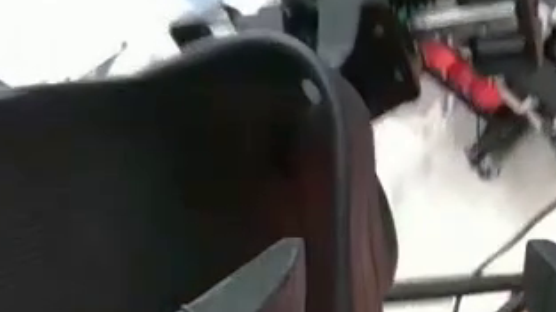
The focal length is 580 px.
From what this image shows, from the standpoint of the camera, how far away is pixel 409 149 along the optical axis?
412.1 centimetres

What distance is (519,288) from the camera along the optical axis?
0.653m

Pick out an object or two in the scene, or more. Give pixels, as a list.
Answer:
- sandal (54, 249)

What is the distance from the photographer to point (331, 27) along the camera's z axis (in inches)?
10.30

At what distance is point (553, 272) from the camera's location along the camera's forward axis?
3.36 inches

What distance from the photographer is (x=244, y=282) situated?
0.084m

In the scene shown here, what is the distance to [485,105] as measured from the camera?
265.2 cm
